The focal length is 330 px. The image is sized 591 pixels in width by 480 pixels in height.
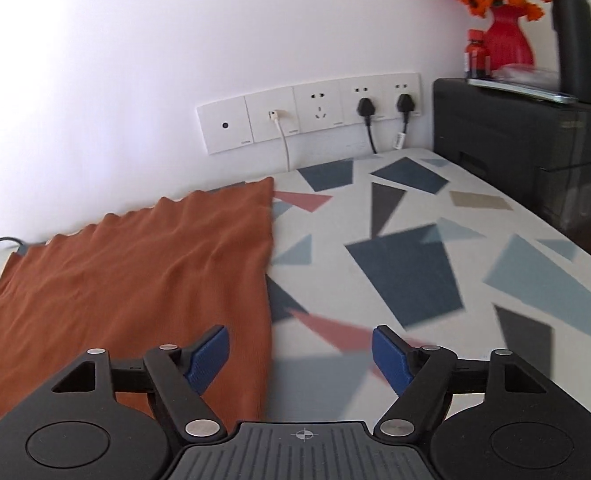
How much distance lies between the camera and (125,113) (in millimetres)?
506

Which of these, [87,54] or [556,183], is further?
[87,54]

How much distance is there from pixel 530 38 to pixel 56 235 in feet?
3.34

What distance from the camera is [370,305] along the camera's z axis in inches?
11.42

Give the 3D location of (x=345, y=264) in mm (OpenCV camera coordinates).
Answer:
(53, 25, 348)

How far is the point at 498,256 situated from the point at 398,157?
333 millimetres

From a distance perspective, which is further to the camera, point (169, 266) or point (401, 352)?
point (169, 266)

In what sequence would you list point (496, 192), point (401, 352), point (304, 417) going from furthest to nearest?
point (496, 192), point (304, 417), point (401, 352)

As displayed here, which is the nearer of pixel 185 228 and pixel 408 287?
pixel 408 287

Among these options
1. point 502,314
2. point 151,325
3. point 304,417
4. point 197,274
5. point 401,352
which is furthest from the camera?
point 197,274

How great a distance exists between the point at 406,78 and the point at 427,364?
0.63 meters

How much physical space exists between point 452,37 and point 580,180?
385 millimetres

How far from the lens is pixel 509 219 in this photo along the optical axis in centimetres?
36.8

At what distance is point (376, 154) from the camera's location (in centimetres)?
62.0

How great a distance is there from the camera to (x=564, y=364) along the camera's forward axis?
0.18 m

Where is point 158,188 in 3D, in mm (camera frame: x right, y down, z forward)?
(-258, -98, 585)

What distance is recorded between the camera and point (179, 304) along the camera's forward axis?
1.044 ft

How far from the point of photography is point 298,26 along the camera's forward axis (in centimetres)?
49.7

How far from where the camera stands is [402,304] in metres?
0.28

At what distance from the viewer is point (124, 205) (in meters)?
0.58

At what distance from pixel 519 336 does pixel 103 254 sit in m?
0.53

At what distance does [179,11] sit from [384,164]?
0.46 metres

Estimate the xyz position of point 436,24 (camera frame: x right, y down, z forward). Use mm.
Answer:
(281, -442, 524)
